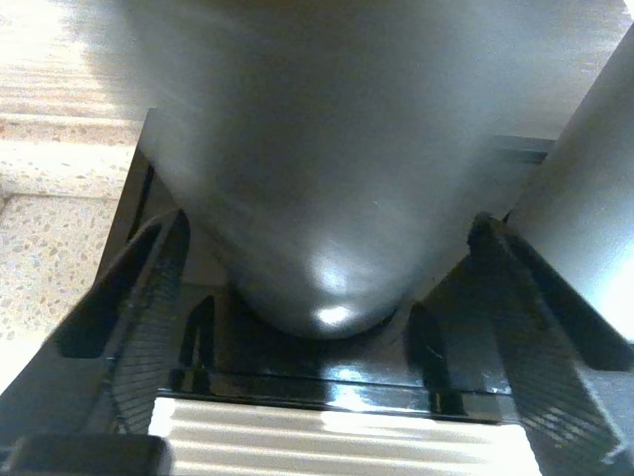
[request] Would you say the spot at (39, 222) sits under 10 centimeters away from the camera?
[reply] No
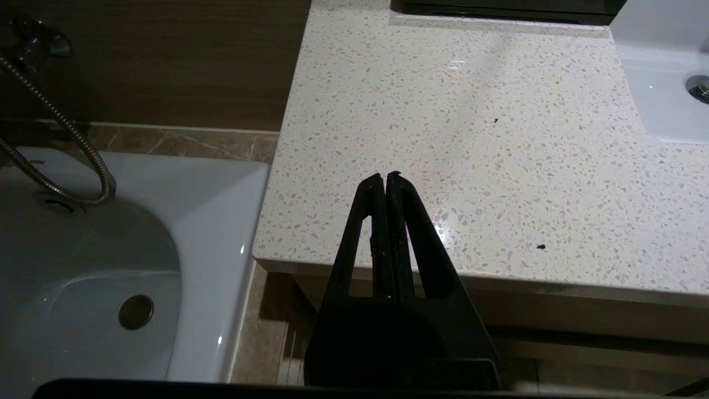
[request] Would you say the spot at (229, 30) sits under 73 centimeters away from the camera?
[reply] Yes
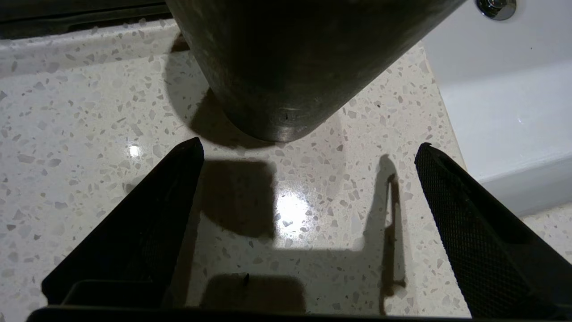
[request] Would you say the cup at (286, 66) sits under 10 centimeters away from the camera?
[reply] Yes
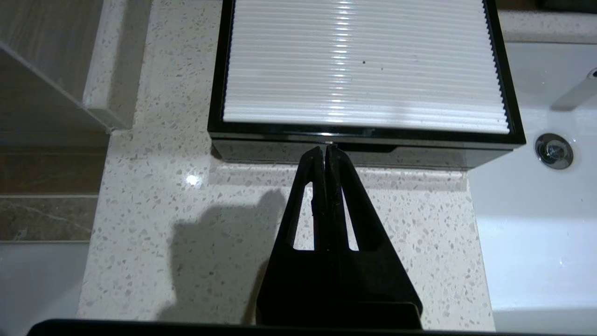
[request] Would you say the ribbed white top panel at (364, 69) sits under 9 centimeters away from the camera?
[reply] No
